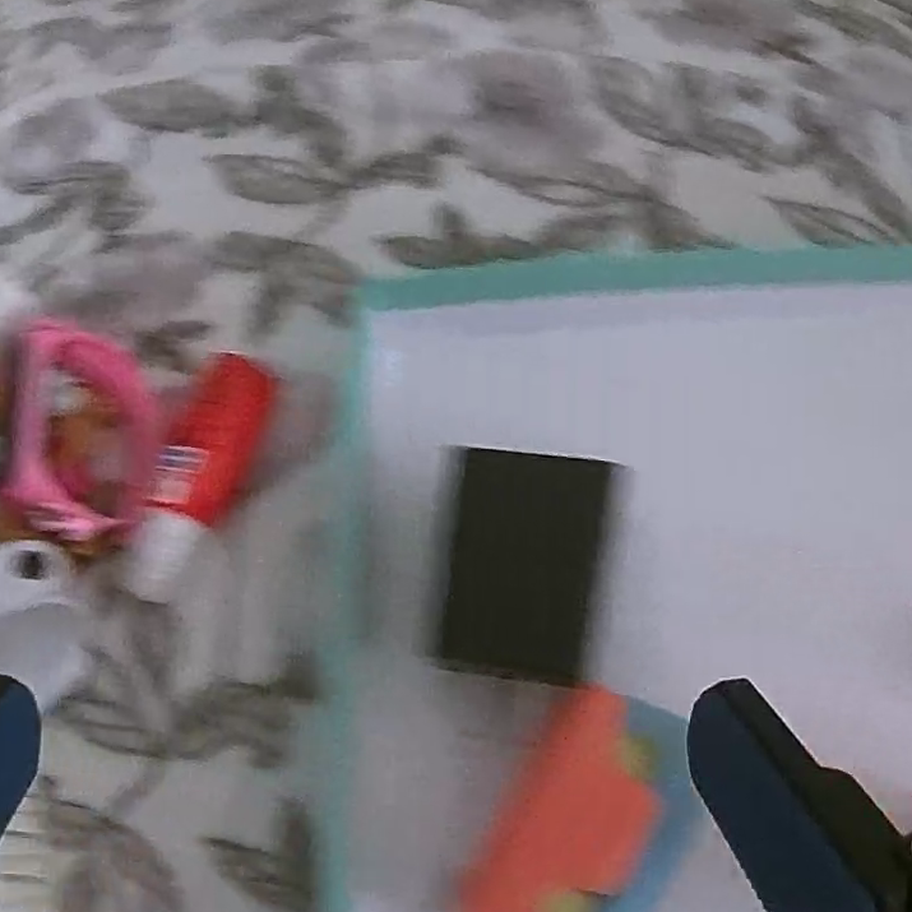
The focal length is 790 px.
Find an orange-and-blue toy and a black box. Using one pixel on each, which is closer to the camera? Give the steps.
Orange-and-blue toy: at (568, 855), depth ≈ 14.8 cm
Black box: at (529, 561), depth ≈ 17.4 cm
Depths: 14.8 < 17.4
Closer: orange-and-blue toy
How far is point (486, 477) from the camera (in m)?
0.183
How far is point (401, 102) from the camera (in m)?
0.288
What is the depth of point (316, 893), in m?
0.177
